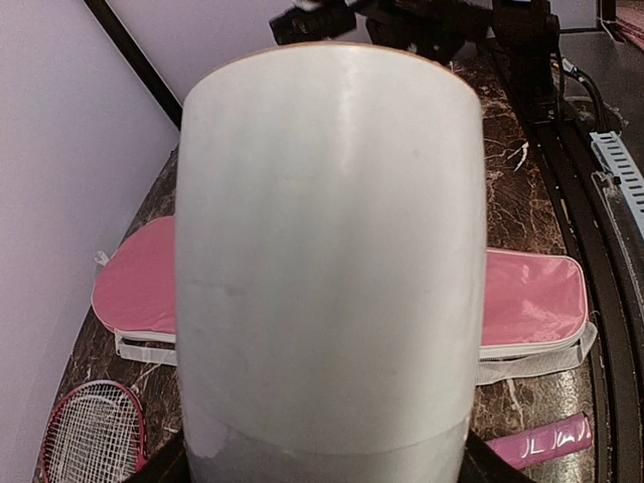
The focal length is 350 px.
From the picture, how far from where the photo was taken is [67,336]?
507 millimetres

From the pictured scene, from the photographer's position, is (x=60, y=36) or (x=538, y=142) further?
(x=60, y=36)

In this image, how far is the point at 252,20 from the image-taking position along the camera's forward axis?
2.025ft

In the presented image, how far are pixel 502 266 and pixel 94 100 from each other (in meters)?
0.791

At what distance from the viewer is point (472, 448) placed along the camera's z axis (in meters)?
0.064

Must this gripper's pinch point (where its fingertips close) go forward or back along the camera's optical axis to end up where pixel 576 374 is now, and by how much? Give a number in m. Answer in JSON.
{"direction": "forward", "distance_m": 0.111}

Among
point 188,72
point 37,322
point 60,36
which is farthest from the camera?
point 188,72

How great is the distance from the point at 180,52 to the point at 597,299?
2.926 feet

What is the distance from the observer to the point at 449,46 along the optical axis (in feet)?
0.711

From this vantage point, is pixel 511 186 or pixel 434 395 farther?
pixel 511 186

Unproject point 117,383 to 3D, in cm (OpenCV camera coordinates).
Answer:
(-26.1, 18.7, 38.2)

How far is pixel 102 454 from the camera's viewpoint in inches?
12.85

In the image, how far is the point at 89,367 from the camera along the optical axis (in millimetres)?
435

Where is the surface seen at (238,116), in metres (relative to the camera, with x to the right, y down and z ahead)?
(-0.012, -0.021, 0.054)

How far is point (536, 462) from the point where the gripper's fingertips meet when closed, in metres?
0.195

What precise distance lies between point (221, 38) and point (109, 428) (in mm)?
765

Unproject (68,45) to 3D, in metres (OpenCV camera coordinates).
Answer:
(-0.523, -0.422, 0.525)

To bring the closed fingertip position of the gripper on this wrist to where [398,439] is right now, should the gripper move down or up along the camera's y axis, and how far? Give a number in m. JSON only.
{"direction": "up", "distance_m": 0.020}

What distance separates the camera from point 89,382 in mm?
400

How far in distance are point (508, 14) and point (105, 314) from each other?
2.277 ft

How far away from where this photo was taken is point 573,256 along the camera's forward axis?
0.258 m

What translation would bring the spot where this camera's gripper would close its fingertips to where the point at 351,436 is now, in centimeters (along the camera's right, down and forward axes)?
(0.4, -2.2, -4.2)

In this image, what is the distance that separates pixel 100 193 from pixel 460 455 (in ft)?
2.425

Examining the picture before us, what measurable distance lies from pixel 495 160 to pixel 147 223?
23.13 inches

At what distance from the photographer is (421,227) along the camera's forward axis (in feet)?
0.170

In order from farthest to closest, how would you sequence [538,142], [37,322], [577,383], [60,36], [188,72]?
[188,72], [60,36], [37,322], [538,142], [577,383]

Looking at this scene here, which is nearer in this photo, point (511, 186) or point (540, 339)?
point (540, 339)
